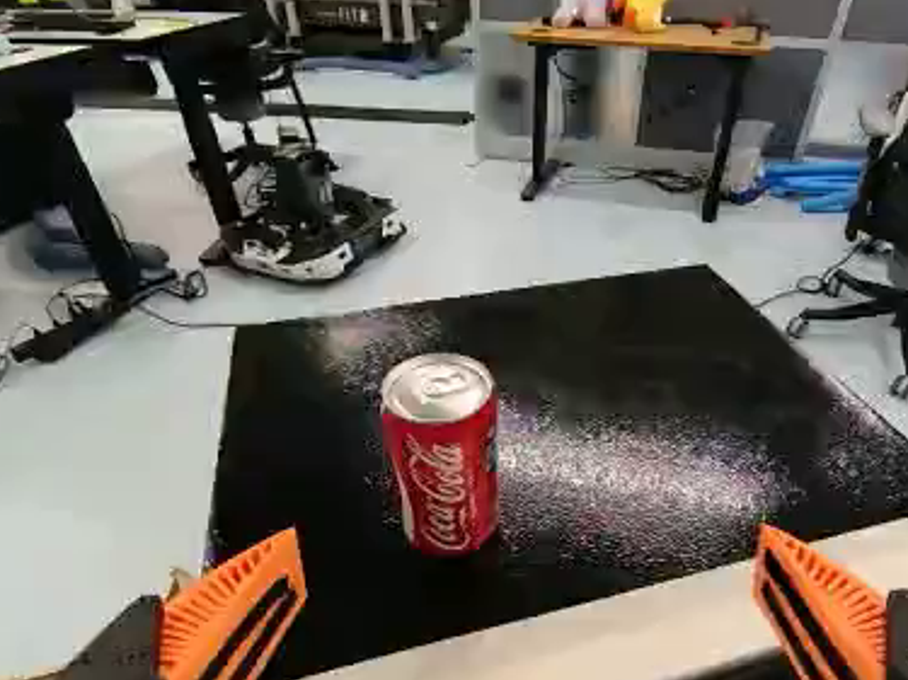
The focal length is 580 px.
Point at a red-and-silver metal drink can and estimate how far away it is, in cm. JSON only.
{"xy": [437, 395], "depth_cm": 28.0}
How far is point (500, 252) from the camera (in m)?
2.39
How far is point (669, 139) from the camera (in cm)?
298.2
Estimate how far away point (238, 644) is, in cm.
14.6
